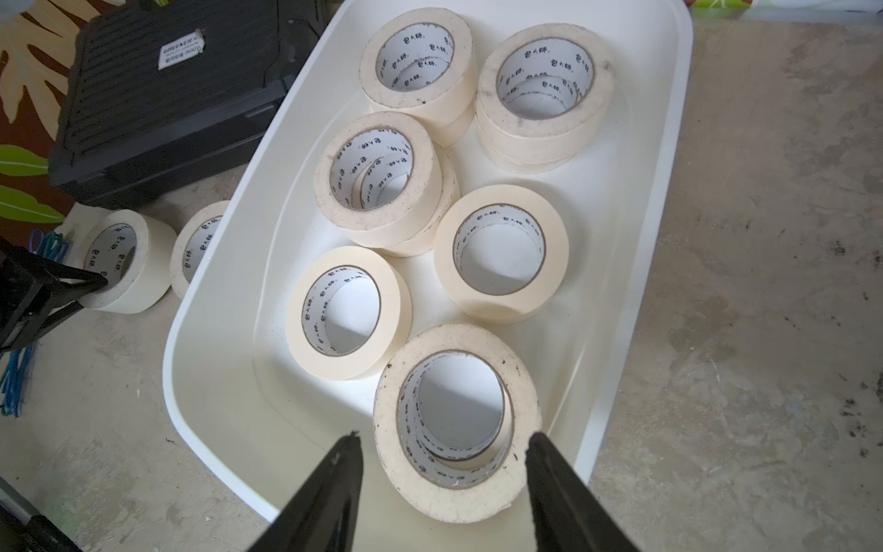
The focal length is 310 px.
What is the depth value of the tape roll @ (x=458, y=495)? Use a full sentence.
The estimated depth of the tape roll @ (x=458, y=495) from the camera is 0.195 meters.
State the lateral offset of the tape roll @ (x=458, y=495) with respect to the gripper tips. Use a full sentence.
The left/right displacement of the tape roll @ (x=458, y=495) relative to the tool tip is 0.011 meters right.
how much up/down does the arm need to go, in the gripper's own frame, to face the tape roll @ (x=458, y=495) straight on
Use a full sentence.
The end-effector-frame vertical offset from the gripper line to the tape roll @ (x=458, y=495) comes out to 0.115 meters down.
